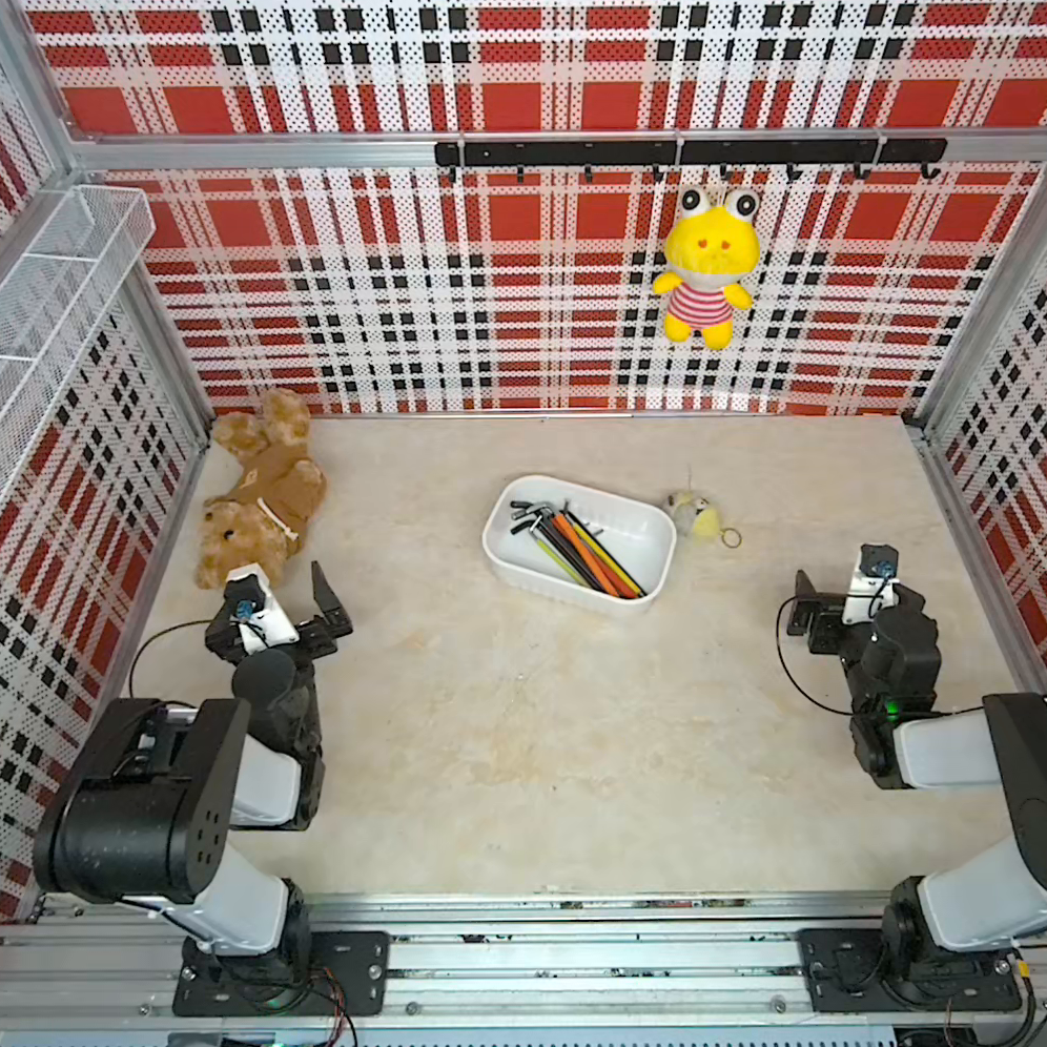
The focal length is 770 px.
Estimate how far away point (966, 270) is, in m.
1.072
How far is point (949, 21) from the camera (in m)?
0.826
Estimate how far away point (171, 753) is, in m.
0.536
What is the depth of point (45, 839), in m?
0.451
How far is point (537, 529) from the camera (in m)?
1.089
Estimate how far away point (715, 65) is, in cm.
86.1
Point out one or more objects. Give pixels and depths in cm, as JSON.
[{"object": "yellow frog plush toy", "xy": [711, 244], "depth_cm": 93.0}, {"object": "black hook rail", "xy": [656, 154], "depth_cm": 90.5}]
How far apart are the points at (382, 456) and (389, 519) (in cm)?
11.6
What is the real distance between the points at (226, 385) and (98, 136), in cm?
42.1
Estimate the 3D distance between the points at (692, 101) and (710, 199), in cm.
11.0
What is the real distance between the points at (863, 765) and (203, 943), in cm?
58.5
